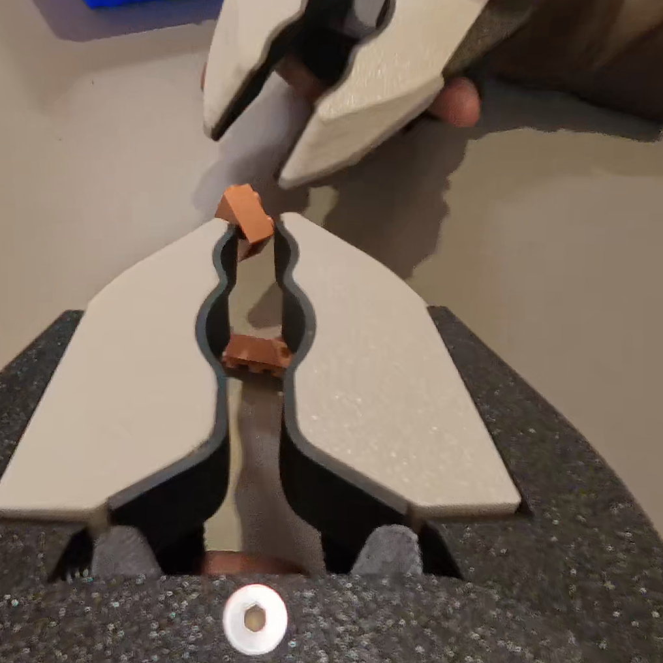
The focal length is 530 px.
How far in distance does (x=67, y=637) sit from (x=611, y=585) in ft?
0.182

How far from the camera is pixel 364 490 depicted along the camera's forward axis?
0.229ft

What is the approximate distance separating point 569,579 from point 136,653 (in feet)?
0.148

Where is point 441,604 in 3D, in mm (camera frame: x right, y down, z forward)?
(10, 26, 57)

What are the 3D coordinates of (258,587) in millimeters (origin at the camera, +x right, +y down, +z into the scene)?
(-8, 25, 56)

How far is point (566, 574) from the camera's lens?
0.065 metres

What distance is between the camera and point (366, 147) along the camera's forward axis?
0.496ft

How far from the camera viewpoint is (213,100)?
0.142 m

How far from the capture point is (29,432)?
7.0 centimetres

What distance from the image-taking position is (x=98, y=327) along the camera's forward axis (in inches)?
3.42

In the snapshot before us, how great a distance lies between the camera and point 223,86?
14.0 centimetres

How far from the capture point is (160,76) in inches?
9.41

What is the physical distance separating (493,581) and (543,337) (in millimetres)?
182

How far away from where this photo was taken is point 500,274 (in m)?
0.240

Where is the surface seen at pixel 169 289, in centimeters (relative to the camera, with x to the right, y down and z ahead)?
(-3.1, -0.8, 9.6)
